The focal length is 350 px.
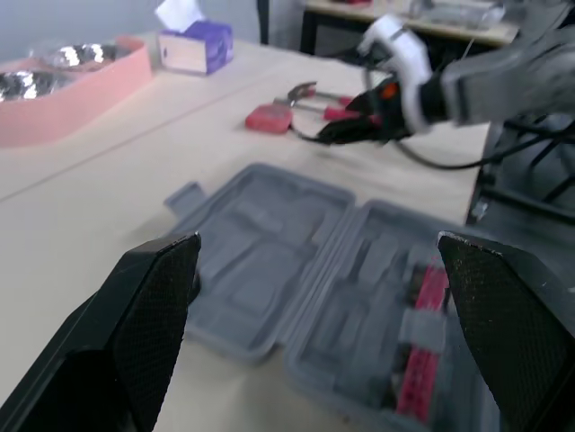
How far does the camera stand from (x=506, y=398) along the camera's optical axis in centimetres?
7.0

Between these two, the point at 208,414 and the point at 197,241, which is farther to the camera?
the point at 208,414

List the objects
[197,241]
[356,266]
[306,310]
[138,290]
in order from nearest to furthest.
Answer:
[138,290] < [197,241] < [306,310] < [356,266]

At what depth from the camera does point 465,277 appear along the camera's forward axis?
8.8 centimetres

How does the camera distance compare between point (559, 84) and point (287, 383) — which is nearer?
point (287, 383)

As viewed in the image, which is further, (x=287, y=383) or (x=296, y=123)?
(x=296, y=123)

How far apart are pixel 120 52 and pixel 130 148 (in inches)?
11.18

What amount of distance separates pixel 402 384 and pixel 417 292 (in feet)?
0.260

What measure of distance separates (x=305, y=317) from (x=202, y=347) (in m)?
0.069

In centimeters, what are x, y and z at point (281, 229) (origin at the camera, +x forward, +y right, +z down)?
(31.1, -0.6, 1.3)

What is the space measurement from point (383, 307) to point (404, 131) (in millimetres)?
196

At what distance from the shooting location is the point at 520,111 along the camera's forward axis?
12.26 inches

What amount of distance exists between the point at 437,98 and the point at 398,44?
6.3 cm

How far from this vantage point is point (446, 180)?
412mm

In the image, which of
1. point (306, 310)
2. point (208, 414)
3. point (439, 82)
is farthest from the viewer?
point (439, 82)

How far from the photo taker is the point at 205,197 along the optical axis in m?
0.320

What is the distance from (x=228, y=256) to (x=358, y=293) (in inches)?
4.08

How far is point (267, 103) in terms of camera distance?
560 millimetres

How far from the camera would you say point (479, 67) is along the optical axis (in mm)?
310

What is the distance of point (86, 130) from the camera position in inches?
17.92

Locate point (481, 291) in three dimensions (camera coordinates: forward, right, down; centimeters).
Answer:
(8.1, 4.4, 1.8)

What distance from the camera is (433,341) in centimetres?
22.5

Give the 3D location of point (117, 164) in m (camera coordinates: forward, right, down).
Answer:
(0.397, -0.192, -0.057)
